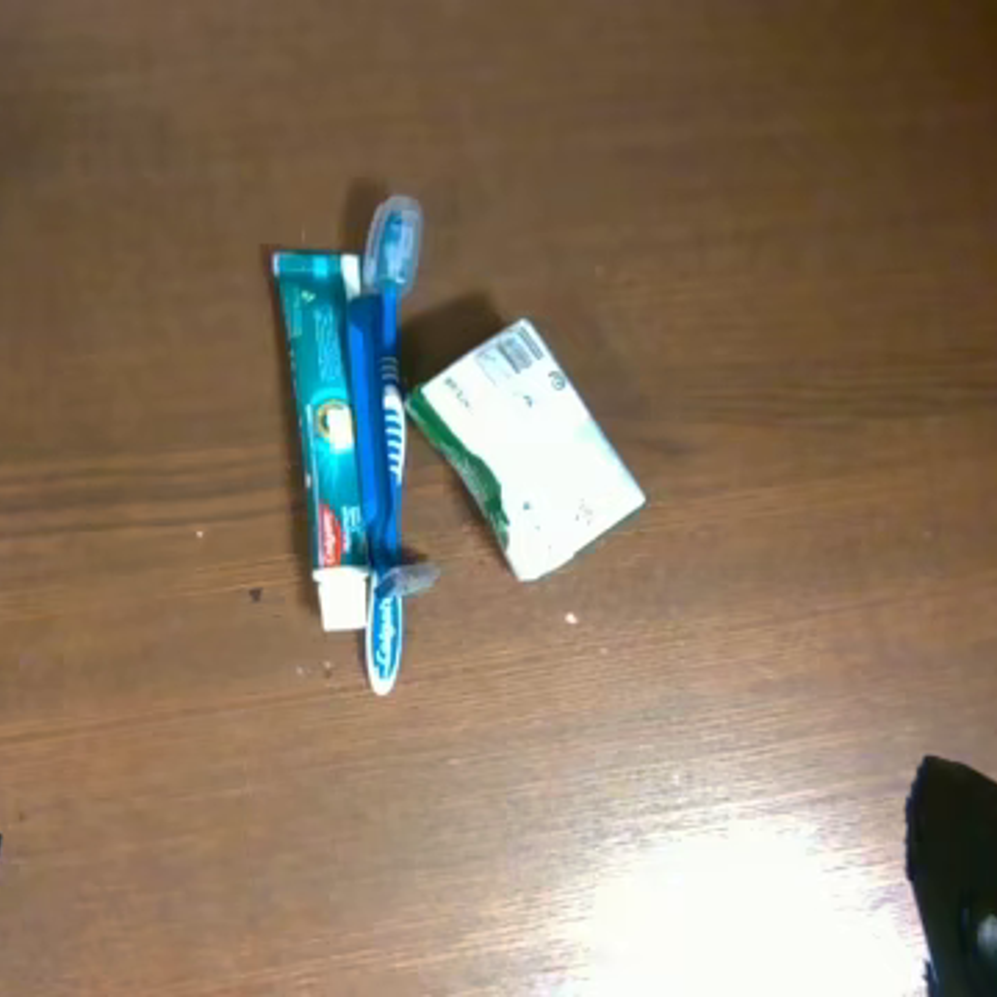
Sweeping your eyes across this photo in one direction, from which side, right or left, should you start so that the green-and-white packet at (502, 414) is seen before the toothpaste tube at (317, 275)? Right.
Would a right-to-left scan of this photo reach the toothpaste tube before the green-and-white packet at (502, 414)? No.
